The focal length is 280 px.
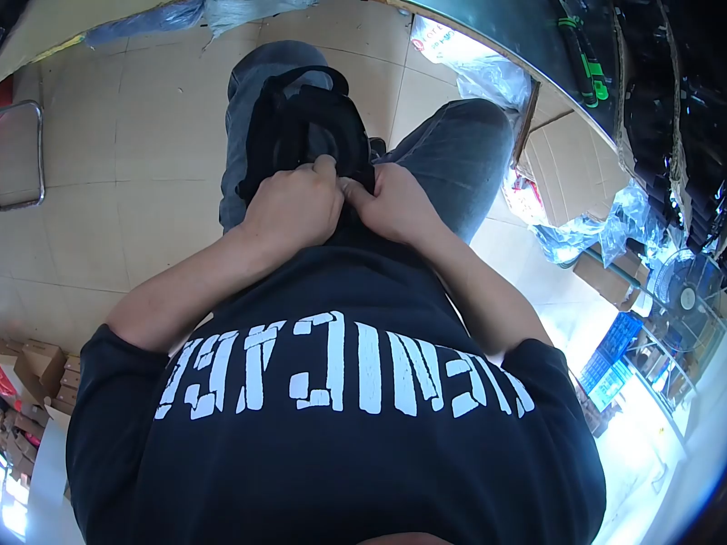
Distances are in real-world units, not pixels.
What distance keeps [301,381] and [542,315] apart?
7.117 feet

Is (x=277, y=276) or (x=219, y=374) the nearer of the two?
(x=219, y=374)

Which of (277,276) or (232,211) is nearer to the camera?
(277,276)

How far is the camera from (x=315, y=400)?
142mm

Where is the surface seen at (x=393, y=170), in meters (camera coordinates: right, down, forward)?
(0.032, -0.105, 0.275)

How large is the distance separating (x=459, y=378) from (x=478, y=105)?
0.44 meters

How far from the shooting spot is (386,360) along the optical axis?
0.592 ft

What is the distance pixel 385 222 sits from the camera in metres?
0.27

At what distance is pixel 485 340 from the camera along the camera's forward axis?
0.31 m

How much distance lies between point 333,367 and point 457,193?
327 mm

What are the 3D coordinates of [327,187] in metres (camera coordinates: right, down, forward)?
(-0.034, -0.081, 0.255)

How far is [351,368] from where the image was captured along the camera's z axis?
0.17 m

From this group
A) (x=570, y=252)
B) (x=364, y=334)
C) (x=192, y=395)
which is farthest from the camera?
(x=570, y=252)

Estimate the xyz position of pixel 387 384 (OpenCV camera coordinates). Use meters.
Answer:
(0.016, 0.071, 0.168)

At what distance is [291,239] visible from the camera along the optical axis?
0.814 feet

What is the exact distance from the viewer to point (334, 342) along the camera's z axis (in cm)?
18.0

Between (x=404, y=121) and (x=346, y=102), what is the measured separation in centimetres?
113.4

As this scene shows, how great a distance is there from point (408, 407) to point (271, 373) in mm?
88

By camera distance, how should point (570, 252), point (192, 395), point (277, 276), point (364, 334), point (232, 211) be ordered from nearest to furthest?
point (192, 395) → point (364, 334) → point (277, 276) → point (232, 211) → point (570, 252)

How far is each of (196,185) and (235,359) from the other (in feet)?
3.06

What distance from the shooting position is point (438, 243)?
0.900 feet

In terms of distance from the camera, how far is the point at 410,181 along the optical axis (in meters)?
0.28
